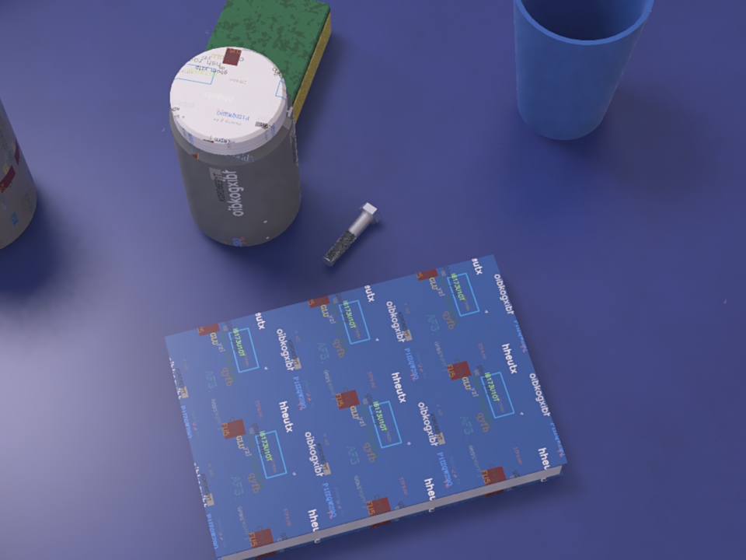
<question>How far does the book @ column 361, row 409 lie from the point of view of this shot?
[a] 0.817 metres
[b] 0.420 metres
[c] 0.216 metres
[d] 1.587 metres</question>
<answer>[a] 0.817 metres</answer>
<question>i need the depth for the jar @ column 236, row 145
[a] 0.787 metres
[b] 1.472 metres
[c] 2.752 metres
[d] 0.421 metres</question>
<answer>[a] 0.787 metres</answer>
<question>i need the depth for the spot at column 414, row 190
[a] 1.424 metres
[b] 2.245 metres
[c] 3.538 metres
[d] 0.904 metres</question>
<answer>[d] 0.904 metres</answer>
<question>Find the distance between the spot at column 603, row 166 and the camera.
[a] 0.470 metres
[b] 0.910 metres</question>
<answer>[b] 0.910 metres</answer>
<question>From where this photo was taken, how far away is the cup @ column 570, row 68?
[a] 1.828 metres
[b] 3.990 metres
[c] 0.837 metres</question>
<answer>[c] 0.837 metres</answer>
